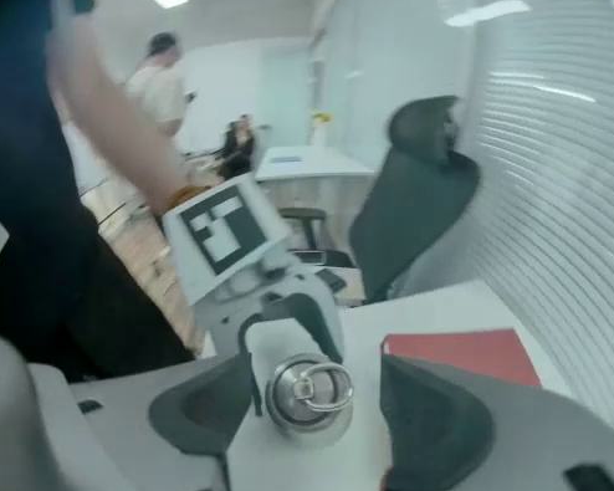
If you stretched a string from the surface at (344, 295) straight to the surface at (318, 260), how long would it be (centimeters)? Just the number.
24.2
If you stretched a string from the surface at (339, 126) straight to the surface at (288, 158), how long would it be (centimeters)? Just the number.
58.5
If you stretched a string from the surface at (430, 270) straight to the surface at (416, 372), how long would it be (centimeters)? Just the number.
65.5
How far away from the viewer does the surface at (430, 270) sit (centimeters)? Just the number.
57.9
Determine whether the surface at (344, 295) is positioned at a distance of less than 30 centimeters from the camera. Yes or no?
no
